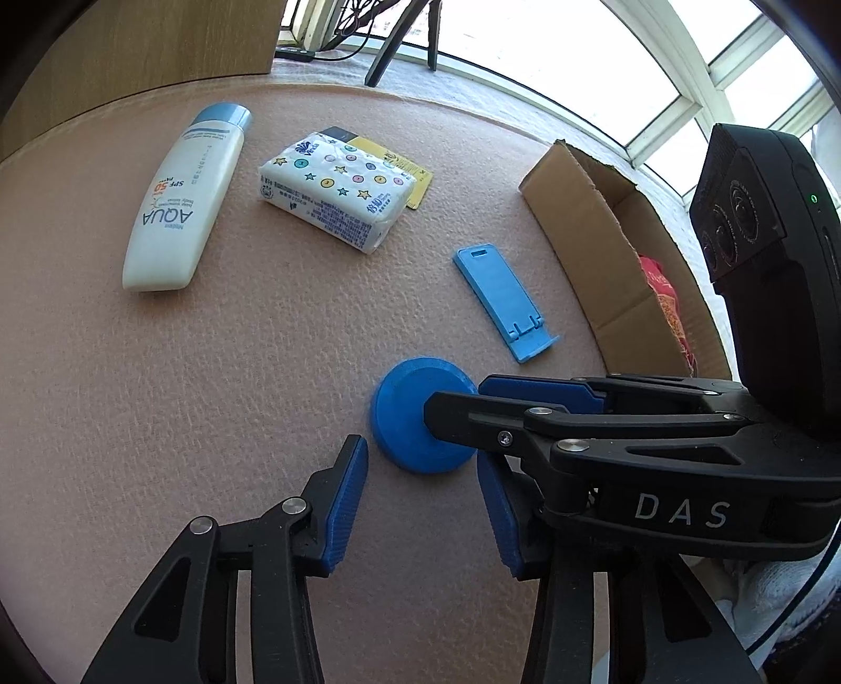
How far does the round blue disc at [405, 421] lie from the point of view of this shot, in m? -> That's 0.124 meters.
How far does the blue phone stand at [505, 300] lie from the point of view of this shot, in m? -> That's 0.184 meters.
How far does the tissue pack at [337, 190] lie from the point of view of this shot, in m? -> That's 0.136 meters.
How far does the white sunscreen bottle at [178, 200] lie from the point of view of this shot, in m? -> That's 0.104 meters.
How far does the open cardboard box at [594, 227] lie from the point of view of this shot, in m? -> That's 0.195 meters.
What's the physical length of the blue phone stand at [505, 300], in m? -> I make the blue phone stand at [505, 300] about 0.077 meters.
